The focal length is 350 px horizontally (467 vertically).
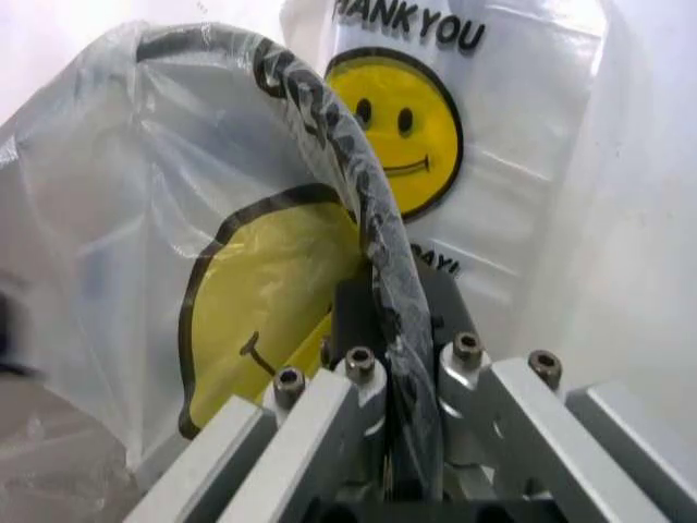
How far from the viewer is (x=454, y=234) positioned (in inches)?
13.69

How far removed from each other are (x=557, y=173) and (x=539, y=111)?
0.041m

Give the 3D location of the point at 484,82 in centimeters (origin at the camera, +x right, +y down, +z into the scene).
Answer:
(11.7, -11.4, 29.4)

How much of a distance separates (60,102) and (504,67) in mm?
290

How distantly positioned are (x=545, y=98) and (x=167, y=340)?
0.948 ft

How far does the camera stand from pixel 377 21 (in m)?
0.280

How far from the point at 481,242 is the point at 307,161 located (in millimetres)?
260

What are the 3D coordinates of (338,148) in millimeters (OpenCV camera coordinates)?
(-2, -26, 105)

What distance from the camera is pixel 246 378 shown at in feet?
0.425

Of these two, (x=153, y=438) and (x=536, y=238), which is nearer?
(x=153, y=438)

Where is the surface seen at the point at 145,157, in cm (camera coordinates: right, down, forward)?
(-7.5, -3.0, 13.2)

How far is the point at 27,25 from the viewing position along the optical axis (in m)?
0.497

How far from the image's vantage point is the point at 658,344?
32.9 centimetres

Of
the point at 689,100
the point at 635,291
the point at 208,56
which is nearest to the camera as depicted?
the point at 208,56

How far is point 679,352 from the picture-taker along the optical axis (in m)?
0.325

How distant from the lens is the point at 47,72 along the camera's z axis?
0.511 meters

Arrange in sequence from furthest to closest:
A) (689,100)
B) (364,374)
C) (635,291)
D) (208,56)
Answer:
(635,291), (689,100), (208,56), (364,374)

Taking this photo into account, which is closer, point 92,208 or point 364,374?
point 364,374

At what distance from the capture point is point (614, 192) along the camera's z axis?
0.302m

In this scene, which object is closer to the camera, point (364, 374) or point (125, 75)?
point (364, 374)

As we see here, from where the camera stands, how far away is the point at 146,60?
0.432 feet

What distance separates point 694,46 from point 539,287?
0.581ft

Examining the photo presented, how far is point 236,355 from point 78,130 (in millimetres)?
90
